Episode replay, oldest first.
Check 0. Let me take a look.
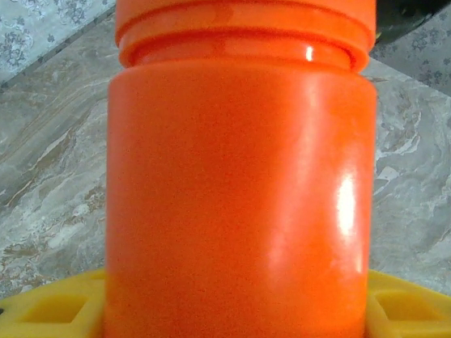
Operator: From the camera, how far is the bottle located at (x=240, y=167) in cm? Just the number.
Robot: 5.0
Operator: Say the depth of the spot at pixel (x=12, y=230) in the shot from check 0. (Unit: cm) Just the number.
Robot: 33.3
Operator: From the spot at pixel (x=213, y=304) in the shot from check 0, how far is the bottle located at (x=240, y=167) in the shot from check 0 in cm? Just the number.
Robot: 2.3
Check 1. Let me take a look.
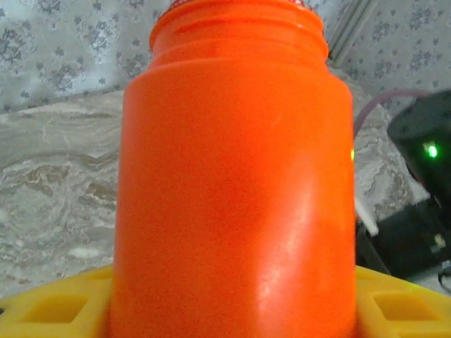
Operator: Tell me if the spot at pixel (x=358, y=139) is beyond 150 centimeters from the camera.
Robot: nope
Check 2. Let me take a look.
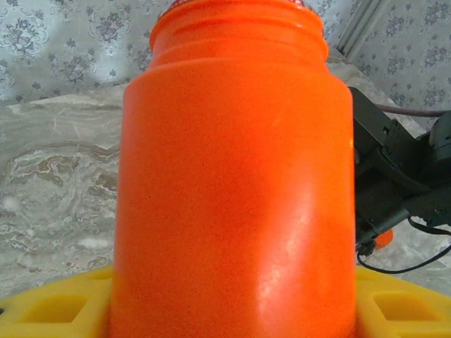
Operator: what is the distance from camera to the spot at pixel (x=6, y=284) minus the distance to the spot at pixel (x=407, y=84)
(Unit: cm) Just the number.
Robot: -41.0
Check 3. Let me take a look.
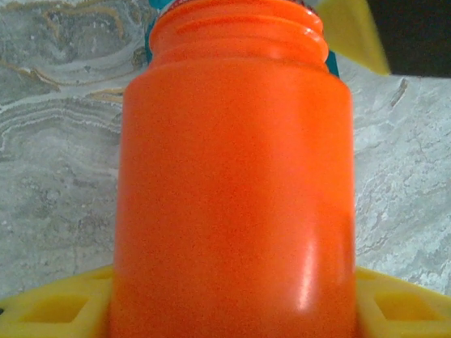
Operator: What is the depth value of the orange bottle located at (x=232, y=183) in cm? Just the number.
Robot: 5.5
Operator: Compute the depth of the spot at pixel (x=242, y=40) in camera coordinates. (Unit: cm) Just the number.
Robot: 6.0
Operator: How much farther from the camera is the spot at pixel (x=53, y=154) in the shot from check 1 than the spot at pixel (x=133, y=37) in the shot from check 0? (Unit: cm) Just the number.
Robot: 38.3
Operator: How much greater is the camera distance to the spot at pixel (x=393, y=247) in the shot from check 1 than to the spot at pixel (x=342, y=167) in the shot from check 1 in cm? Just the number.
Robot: 19.2
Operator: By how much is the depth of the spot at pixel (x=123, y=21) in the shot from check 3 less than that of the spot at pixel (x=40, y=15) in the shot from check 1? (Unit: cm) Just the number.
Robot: 26.4
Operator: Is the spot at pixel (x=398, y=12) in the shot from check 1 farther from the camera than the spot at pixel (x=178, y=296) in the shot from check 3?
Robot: yep
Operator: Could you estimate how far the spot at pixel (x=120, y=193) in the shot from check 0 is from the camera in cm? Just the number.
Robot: 5.7
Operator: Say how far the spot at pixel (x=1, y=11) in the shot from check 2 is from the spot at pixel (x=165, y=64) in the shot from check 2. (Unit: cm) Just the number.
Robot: 44.0
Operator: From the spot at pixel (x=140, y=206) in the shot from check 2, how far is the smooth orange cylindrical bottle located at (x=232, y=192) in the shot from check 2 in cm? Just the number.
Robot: 1.8
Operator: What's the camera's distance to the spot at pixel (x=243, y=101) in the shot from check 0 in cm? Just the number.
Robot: 4.8
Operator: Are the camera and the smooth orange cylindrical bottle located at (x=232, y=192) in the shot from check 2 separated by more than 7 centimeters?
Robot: nope
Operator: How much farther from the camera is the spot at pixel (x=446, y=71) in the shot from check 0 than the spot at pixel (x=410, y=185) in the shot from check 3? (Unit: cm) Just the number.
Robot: 39.1
